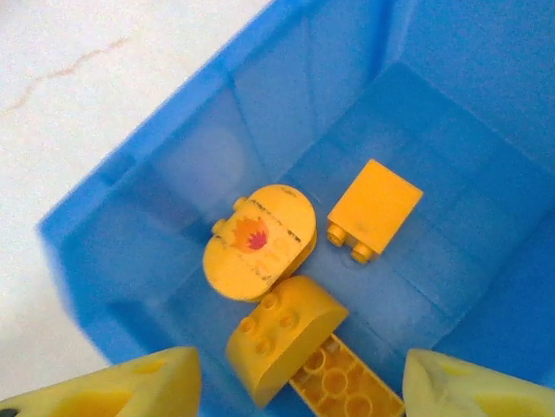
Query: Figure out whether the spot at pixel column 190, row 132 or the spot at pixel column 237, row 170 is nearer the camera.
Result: spot at pixel column 190, row 132
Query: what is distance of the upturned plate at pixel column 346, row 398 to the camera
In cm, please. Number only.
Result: 18.0
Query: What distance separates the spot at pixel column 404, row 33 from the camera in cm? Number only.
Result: 21.9
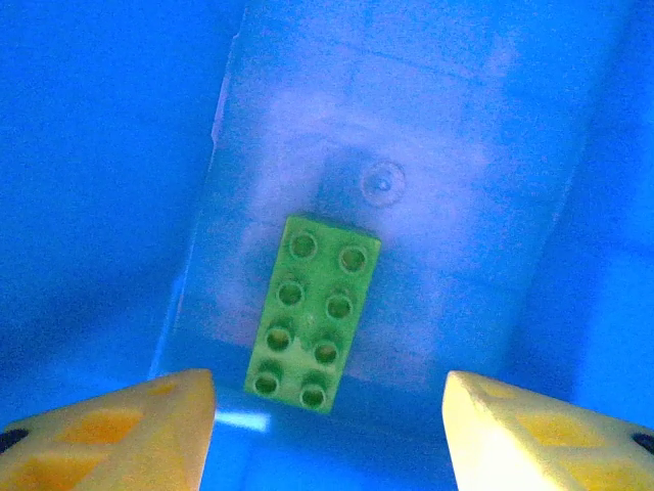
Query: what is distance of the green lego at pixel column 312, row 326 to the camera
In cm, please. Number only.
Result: 13.1
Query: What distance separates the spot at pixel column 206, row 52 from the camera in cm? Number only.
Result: 12.3
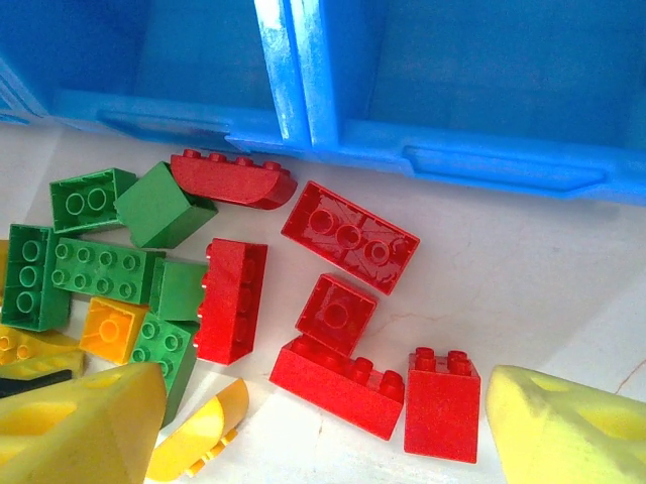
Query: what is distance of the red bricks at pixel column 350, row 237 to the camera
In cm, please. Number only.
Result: 20.1
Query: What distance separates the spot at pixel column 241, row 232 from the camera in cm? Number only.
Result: 23.6
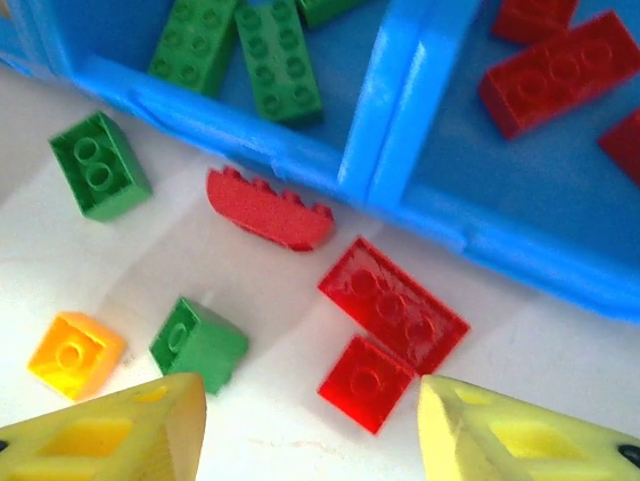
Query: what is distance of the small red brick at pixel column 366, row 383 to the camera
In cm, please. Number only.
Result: 19.8
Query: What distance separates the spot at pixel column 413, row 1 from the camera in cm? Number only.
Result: 12.5
